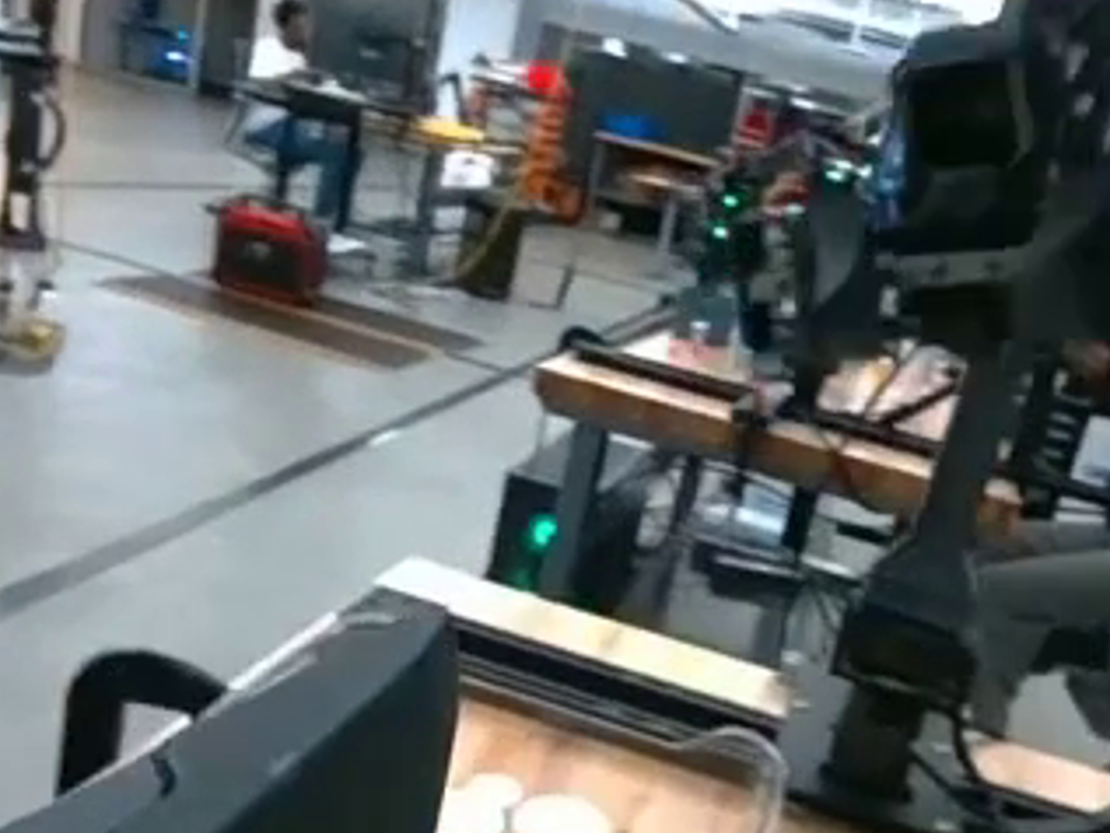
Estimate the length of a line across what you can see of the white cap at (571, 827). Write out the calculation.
Physical span ≈ 4.8 cm
Edge pixels: (512, 827), (611, 827)
Apparent span = 611 - 512 = 99 px
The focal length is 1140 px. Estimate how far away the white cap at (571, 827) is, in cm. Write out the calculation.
Distance = focal length · physical span / apparent span = 1140 · 4.8 / 99 = 55.3 cm
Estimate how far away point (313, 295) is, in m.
5.328
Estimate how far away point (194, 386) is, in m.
3.986
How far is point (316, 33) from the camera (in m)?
5.093
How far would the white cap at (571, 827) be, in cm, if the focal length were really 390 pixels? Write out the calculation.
Distance = focal length · physical span / apparent span = 390 · 4.8 / 99 = 18.9 cm
